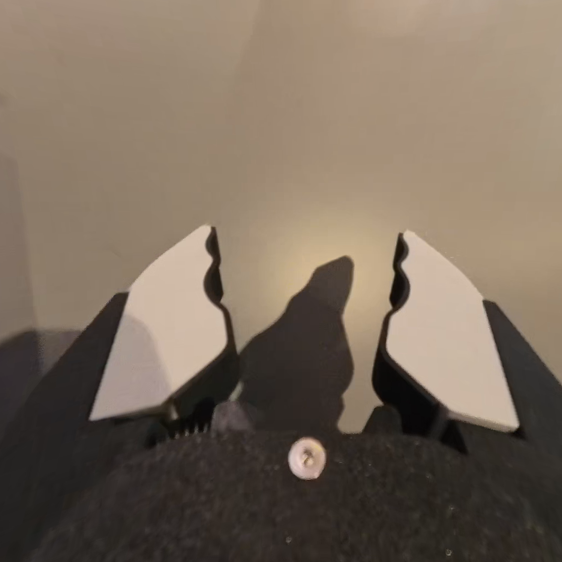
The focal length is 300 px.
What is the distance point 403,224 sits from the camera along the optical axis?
179 millimetres

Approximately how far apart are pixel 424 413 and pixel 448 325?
24mm

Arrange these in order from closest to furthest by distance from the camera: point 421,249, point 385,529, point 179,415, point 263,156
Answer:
point 385,529
point 179,415
point 421,249
point 263,156

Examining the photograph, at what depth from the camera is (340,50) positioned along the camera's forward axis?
185 millimetres

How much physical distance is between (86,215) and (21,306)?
0.046 meters

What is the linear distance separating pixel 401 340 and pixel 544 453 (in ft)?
0.105

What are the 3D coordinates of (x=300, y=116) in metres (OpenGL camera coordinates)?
(0.013, 0.102, -0.175)

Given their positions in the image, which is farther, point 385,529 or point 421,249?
point 421,249

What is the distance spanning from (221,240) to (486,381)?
129 millimetres

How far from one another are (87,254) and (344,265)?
0.127 m

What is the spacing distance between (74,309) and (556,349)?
0.915 ft

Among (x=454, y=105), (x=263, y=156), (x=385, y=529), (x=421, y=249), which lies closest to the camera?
(x=385, y=529)

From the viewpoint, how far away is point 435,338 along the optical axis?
0.074m

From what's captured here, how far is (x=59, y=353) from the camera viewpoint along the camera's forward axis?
0.473 feet

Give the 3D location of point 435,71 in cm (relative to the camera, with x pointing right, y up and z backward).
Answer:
(11.5, 15.6, -19.7)

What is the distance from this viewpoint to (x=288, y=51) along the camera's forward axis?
0.585 feet

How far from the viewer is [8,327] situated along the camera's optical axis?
14.2cm

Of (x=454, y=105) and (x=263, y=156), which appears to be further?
(x=454, y=105)

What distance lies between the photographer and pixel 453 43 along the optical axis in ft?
0.668

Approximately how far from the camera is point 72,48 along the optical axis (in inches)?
6.18

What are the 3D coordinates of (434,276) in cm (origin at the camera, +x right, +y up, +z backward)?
(5.0, 0.2, -9.3)

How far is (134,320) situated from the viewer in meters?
0.084

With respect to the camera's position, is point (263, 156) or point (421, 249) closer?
point (421, 249)
